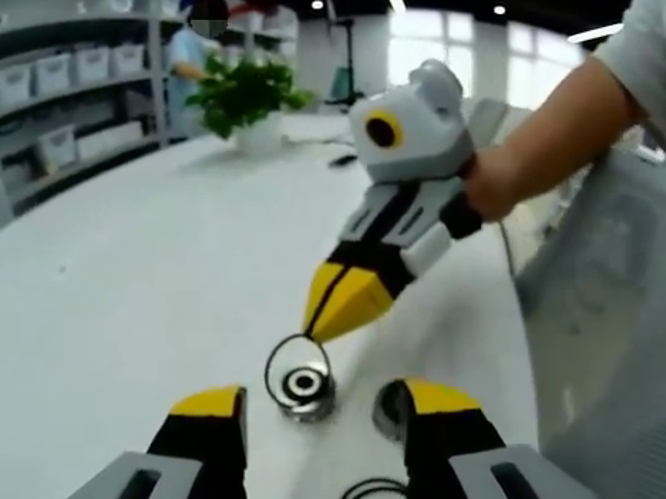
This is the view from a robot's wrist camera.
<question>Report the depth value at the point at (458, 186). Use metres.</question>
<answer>0.178 metres</answer>
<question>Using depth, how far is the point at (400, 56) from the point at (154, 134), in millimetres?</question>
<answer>3747 millimetres</answer>
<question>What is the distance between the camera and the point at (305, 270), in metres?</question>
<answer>0.327 metres</answer>
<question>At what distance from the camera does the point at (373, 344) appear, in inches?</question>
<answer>9.3 inches</answer>
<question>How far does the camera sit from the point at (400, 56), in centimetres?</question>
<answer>391.3 centimetres</answer>
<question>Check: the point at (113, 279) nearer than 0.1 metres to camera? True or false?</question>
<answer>false</answer>
